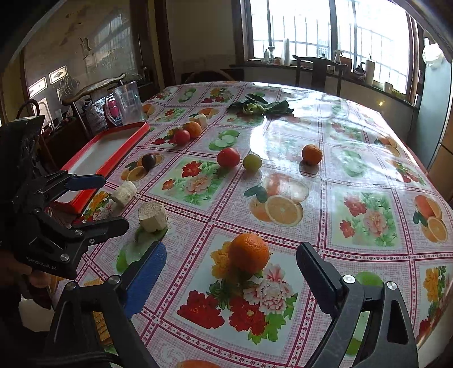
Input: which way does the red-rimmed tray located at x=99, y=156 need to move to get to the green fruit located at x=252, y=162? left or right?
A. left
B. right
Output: B. right
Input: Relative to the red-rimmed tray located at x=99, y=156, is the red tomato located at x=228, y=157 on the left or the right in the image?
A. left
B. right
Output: B. right
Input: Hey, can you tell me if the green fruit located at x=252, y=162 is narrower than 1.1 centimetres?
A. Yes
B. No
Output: B. No
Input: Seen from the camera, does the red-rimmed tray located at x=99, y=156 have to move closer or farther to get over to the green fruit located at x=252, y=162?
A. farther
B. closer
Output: B. closer
